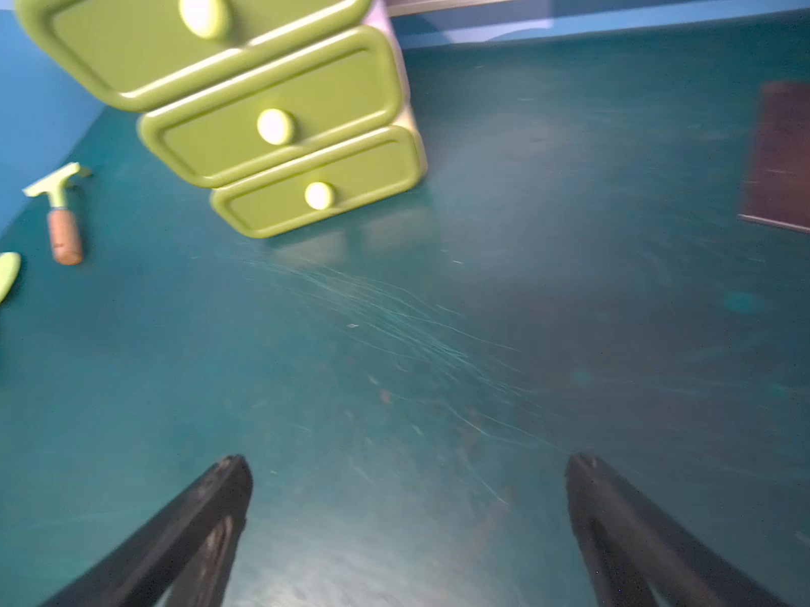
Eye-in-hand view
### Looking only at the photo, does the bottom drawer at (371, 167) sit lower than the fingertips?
no

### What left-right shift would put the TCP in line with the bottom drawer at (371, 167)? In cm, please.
2.8 left

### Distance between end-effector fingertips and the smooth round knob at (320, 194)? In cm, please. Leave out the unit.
27.1

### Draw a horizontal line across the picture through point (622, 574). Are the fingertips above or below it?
above

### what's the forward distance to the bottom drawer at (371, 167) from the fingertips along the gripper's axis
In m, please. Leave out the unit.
0.267

